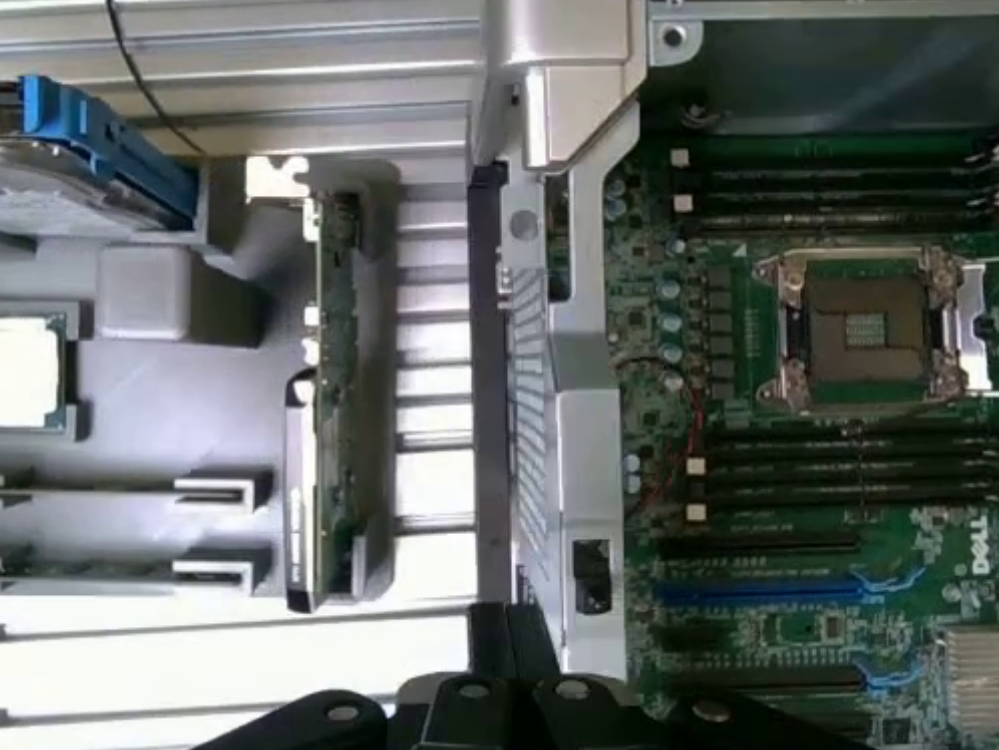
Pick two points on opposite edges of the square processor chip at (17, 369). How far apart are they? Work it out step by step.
Actual span ≈ 5.3 cm
Opposite edges: (16, 431), (18, 314)
Apparent span = sqrt((18 - 16)^2 + (431 - 314)^2) = 117 px
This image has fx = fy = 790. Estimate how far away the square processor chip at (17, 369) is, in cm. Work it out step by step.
Depth = focal length * actual span / apparent span = 790 * 5.3 / 117 = 35.8 cm
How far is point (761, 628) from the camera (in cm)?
35.7
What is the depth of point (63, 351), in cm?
35.9
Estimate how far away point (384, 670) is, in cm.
37.3
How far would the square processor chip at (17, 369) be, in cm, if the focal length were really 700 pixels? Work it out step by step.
Depth = focal length * actual span / apparent span = 700 * 5.3 / 117 = 31.7 cm
